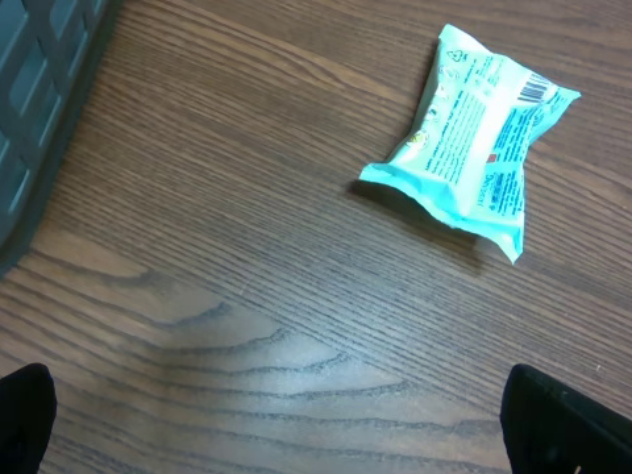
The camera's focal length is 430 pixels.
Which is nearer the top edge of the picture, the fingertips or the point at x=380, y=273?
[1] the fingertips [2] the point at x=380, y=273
2
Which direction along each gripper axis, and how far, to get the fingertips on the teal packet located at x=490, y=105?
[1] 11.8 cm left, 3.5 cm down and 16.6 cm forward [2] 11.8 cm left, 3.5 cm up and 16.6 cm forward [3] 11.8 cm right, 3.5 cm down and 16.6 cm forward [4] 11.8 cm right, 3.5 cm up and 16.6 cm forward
4
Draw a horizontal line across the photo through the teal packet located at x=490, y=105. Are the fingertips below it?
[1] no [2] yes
2
